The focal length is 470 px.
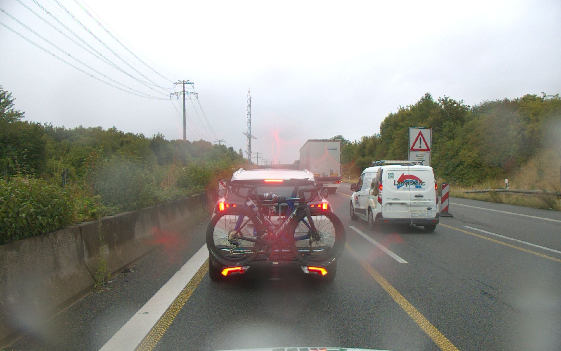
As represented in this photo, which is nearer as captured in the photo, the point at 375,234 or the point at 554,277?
the point at 554,277

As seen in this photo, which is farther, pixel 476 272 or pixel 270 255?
pixel 476 272

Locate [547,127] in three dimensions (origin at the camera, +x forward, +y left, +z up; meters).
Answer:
(36.83, -20.49, 3.34)

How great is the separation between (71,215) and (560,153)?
34568 millimetres

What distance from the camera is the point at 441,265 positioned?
26.3ft

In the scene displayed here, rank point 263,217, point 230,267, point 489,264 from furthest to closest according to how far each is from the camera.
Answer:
point 489,264
point 263,217
point 230,267

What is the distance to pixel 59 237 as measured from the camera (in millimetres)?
5510

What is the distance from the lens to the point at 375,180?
13.3 meters

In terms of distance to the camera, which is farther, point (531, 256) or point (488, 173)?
point (488, 173)

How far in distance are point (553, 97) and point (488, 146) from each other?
6.68 metres

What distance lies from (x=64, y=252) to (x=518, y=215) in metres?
16.9

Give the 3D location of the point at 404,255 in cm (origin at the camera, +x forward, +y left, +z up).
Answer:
(895, -226, -149)

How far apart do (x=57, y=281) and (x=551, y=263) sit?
786cm

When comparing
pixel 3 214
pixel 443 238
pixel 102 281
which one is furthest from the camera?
pixel 443 238

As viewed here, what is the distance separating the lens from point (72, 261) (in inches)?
229

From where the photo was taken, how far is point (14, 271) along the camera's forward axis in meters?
4.56

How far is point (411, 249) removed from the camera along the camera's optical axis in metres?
9.76

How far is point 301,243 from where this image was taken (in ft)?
19.9

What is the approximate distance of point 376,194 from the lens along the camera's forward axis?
12.6 m

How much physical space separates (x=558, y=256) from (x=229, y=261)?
266 inches

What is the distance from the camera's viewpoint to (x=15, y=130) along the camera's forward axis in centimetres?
3978

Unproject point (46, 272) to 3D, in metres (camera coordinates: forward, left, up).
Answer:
(5.14, 2.59, -1.03)

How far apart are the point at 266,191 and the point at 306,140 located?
3009cm
